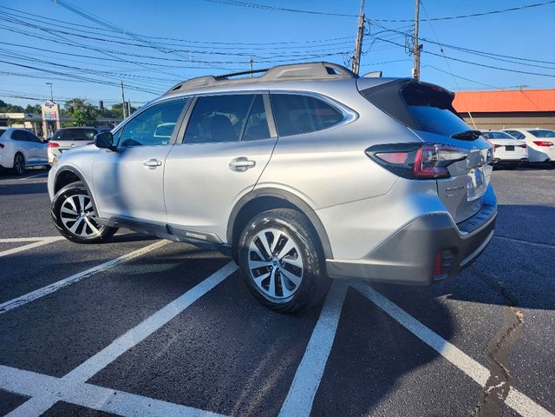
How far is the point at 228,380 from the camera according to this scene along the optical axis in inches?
92.2

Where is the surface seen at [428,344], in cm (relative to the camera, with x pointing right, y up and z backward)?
(104, -94, -273)

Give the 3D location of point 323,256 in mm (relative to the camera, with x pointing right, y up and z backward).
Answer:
(330, -348, -2859)

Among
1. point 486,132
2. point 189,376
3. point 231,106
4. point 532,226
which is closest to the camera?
point 189,376

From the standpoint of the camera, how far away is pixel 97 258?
4504mm

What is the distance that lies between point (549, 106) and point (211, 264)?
39.5 m

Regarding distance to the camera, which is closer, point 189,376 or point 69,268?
point 189,376

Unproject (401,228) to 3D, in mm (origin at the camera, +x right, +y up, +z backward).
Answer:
(783, -123, -2486)

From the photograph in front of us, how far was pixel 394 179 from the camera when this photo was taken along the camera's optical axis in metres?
2.50

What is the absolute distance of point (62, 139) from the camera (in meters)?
13.6

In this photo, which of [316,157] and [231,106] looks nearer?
[316,157]

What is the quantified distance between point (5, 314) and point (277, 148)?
2.52 meters

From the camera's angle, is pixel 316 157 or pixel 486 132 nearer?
pixel 316 157

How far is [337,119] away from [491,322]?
1966mm

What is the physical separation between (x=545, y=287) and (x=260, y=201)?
283cm

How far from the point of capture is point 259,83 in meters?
3.39

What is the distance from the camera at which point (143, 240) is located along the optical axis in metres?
5.29

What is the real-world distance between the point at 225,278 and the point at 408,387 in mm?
2087

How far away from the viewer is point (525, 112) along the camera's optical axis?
35031 millimetres

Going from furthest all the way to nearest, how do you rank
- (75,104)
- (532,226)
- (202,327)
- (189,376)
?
1. (75,104)
2. (532,226)
3. (202,327)
4. (189,376)

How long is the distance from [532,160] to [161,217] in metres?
17.1

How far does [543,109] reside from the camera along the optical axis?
34.4 meters

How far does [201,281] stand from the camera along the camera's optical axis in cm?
384
